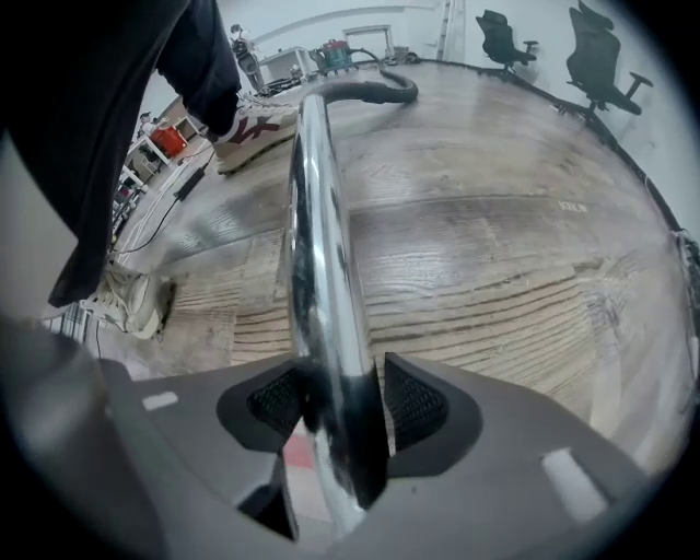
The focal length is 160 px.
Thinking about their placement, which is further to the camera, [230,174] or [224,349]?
[230,174]

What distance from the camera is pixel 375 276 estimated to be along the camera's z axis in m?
0.133

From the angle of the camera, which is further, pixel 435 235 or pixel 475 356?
pixel 435 235

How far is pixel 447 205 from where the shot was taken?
143 mm

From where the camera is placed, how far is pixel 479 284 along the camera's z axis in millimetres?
109

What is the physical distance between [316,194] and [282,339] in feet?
0.389

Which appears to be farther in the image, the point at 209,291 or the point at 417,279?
the point at 209,291

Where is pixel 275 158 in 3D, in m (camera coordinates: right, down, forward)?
(-0.145, -0.230, 0.276)

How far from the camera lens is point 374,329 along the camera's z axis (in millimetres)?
118

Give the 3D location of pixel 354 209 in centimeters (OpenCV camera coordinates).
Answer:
(0.7, -6.6, 16.6)

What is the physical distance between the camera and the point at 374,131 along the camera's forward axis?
0.739ft

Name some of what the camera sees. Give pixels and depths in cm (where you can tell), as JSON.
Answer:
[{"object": "shoe", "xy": [253, 128]}, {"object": "tube", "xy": [318, 252], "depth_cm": 9.6}]

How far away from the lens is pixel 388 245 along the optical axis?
0.141 metres

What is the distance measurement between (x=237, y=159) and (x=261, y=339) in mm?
405

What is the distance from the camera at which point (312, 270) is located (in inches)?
3.72

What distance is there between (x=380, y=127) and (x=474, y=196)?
0.208 metres

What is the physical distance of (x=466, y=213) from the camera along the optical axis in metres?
0.134

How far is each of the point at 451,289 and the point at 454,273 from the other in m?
0.013
